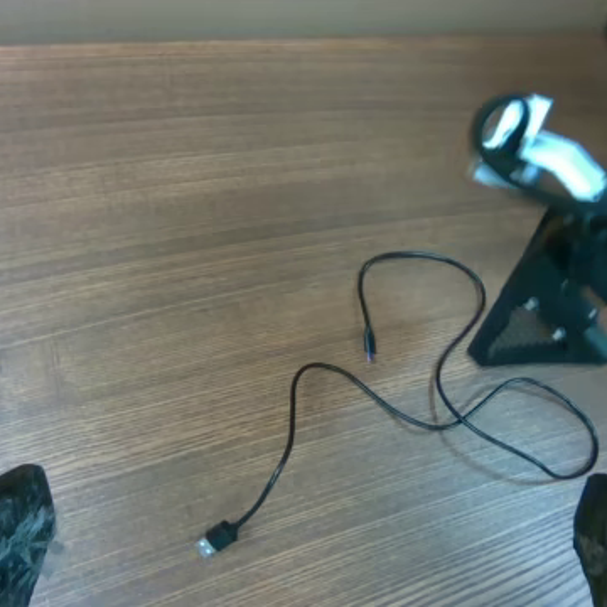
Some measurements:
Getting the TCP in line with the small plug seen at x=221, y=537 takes 6.4 centimeters to the left and 21.6 centimeters down.
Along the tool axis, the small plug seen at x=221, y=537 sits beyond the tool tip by 17.8 centimeters.
